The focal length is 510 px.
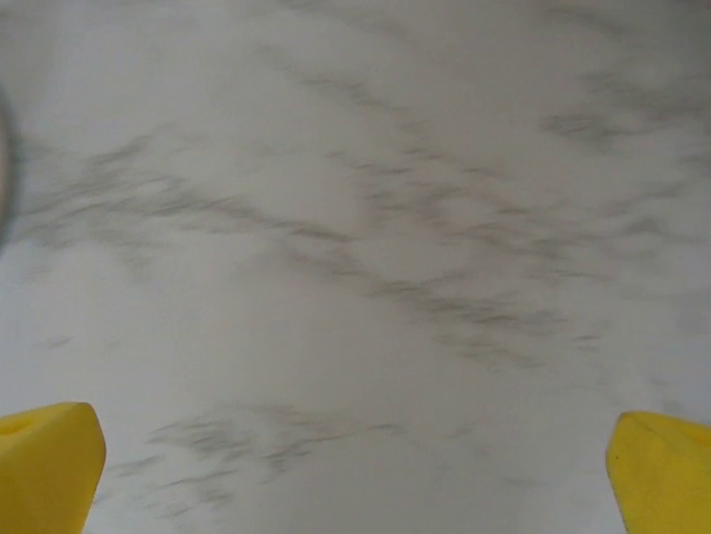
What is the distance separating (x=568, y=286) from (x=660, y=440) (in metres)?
0.264

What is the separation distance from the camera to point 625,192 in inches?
14.02

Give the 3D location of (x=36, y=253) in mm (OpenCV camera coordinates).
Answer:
(-161, -7, 252)

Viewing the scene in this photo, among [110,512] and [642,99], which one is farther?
[642,99]

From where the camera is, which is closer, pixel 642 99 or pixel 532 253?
pixel 532 253

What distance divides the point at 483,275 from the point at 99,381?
0.732ft

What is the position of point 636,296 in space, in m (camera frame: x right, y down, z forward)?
(0.190, 0.020, 0.340)

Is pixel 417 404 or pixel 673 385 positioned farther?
pixel 673 385

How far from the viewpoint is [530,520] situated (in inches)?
11.28

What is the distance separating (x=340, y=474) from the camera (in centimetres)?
26.6

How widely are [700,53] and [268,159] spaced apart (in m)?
0.362

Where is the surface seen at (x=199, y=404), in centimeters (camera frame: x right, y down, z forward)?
(-8.0, 7.0, 25.6)

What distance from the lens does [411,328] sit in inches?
11.58

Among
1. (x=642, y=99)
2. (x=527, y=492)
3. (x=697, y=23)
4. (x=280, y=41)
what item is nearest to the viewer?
(x=527, y=492)

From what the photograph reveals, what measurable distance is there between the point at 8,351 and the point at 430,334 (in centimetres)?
22.0

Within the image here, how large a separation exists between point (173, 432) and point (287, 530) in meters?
0.077

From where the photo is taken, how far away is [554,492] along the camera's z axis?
0.294 meters

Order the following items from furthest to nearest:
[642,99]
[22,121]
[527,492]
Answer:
[642,99]
[527,492]
[22,121]

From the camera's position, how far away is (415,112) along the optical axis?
327 mm

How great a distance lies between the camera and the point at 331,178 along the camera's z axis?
30.2cm

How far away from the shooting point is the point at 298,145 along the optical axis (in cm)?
30.1

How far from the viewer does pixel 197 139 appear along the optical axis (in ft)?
0.939

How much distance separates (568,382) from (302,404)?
167mm
